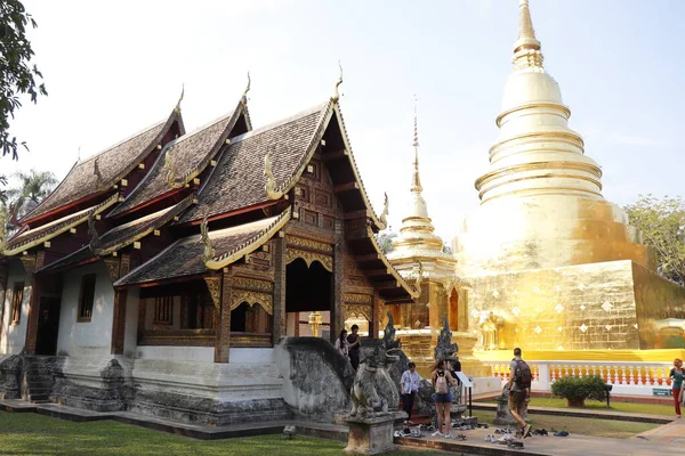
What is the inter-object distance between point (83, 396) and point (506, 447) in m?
8.32

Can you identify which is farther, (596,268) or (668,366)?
(596,268)

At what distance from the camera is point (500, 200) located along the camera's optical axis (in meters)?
24.7

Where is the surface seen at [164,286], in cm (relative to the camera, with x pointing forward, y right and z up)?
(1191, -358, -119)

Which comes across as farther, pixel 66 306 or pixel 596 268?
pixel 596 268

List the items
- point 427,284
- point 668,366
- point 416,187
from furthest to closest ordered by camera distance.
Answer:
point 416,187 > point 427,284 > point 668,366

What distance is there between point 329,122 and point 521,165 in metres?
14.7

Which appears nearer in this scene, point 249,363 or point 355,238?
point 249,363

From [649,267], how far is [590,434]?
16105 millimetres

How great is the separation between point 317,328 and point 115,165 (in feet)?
41.9

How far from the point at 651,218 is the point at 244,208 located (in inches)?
1192

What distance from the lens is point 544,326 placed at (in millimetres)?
21031

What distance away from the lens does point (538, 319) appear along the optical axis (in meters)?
21.2

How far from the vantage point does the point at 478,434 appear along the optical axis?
9.38m

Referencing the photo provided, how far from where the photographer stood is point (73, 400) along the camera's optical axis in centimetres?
1197

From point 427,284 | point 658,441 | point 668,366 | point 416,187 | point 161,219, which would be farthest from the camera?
point 416,187

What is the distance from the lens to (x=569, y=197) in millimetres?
23188

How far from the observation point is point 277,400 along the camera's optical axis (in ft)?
34.4

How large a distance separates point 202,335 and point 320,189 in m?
3.79

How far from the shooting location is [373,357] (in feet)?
27.2

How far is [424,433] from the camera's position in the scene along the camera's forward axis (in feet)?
30.8

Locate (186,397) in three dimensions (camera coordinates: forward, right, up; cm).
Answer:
(1024, -270, -294)

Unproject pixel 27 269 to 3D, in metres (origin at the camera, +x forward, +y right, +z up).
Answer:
(13.55, -7.22, -0.96)
